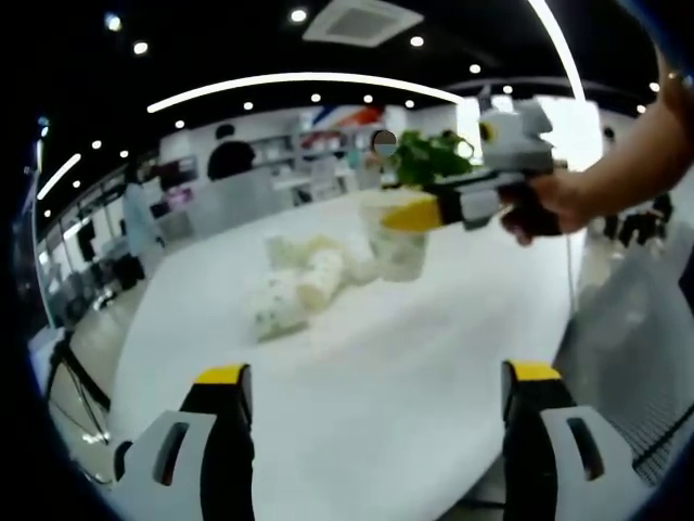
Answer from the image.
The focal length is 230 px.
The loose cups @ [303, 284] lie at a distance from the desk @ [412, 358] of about 18.7 cm.
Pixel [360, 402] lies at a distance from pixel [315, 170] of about 297.2 cm.
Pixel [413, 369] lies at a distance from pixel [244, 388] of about 19.8 cm.
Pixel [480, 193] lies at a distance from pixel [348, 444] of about 24.5 cm.
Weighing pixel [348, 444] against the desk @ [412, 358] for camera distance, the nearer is pixel [348, 444].
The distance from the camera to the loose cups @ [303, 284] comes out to 33.3 cm.
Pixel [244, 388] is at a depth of 8.2 cm.
